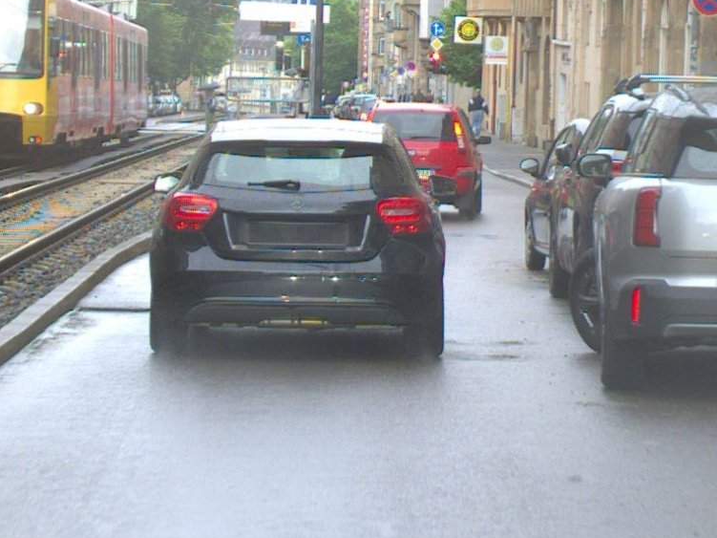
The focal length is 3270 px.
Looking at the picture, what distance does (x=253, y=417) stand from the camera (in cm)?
1560

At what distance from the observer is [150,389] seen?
1864 centimetres

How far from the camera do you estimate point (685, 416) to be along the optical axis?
16.9 metres

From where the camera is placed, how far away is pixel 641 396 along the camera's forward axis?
56.4ft

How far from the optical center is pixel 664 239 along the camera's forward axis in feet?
55.7

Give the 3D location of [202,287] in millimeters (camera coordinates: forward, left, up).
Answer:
(18650, 885, -102)

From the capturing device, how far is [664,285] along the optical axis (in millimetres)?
16979

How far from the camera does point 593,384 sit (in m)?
17.8

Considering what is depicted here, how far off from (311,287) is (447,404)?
2324 millimetres

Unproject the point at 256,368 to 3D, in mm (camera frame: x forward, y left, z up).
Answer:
(18735, 583, -565)

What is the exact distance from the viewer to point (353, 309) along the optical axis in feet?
61.0

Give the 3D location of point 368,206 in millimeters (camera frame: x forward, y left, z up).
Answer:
(18803, -53, 354)

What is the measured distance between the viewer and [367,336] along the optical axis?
61.8 ft
